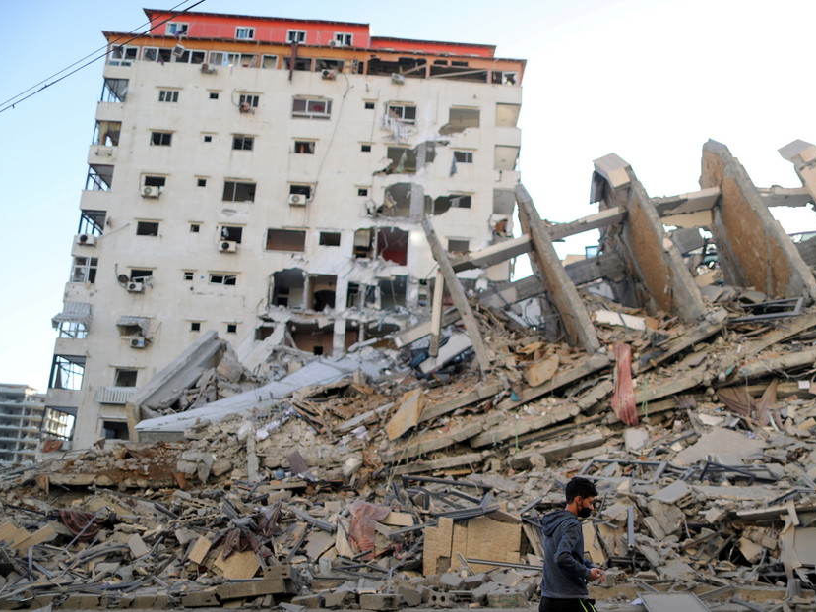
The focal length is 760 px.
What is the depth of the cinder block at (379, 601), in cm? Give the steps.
Endpoints: (358, 601), (400, 602)
Real size: about 30.6 cm
Size in pixels = sqrt((400 - 358)^2 + (602 - 601)^2) = 42 px
Distance from the camera = focal length * real size / size in pixels = 760 * 30.6 / 42 = 553.7 cm
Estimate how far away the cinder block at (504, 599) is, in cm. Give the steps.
Endpoints: (486, 600), (527, 599)
Real size: about 29.9 cm
Size in pixels = sqrt((527 - 486)^2 + (600 - 599)^2) = 41 px
Distance from the camera = focal length * real size / size in pixels = 760 * 29.9 / 41 = 554.2 cm
